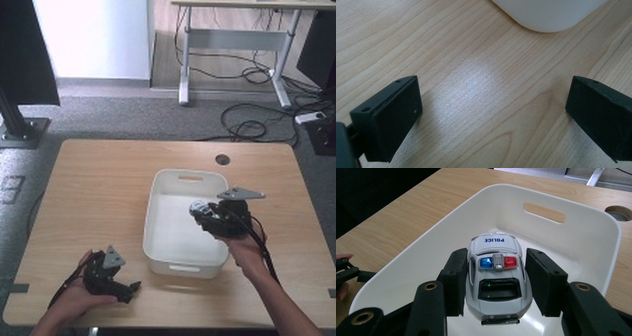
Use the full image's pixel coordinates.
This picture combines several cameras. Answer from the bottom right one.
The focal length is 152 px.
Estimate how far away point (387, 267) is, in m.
0.18
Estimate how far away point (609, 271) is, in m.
0.14
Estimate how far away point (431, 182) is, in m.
0.49
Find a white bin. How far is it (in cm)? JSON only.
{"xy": [580, 227], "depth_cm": 21.8}
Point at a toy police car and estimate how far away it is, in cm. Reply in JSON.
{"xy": [496, 273], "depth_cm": 7.9}
